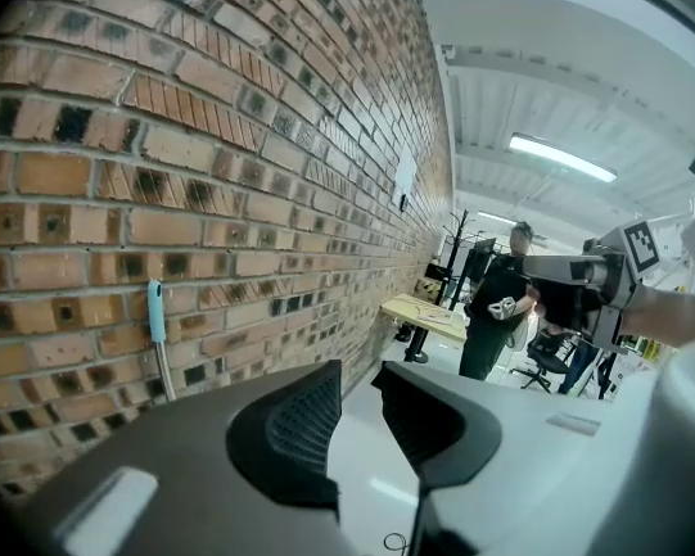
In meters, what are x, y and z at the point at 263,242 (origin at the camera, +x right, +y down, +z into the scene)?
(-0.180, -0.077, 0.399)

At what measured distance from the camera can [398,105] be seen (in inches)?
24.92

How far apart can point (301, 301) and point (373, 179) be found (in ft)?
1.69

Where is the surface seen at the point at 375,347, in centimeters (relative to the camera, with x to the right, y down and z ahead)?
(24.6, 61.7, 165.9)

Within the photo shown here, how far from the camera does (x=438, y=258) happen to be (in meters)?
3.19

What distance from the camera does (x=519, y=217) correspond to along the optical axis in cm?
341.8

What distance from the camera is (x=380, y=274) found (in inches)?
43.90

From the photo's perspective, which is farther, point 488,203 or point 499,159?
point 488,203

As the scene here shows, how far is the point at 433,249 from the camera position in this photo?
2.90 m

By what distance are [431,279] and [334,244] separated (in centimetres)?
252.9

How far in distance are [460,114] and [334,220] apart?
2.44 meters

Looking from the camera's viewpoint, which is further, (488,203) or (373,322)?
(488,203)

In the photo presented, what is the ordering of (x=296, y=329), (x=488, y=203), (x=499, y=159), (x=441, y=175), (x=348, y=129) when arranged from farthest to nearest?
(x=488, y=203) → (x=499, y=159) → (x=441, y=175) → (x=296, y=329) → (x=348, y=129)

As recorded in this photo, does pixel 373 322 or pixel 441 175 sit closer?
pixel 373 322

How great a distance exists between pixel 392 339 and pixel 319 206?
210.7cm

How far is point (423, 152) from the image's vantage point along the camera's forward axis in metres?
1.06

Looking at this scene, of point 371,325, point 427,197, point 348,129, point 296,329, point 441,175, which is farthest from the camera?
point 441,175

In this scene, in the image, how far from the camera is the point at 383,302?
4.464 ft

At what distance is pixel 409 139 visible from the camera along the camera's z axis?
2.698 ft

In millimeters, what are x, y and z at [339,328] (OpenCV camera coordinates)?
(-36, 232, 886)

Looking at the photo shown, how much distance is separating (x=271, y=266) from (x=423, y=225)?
1.62m

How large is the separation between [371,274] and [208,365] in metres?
0.79

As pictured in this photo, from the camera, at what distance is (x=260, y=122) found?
28.1cm
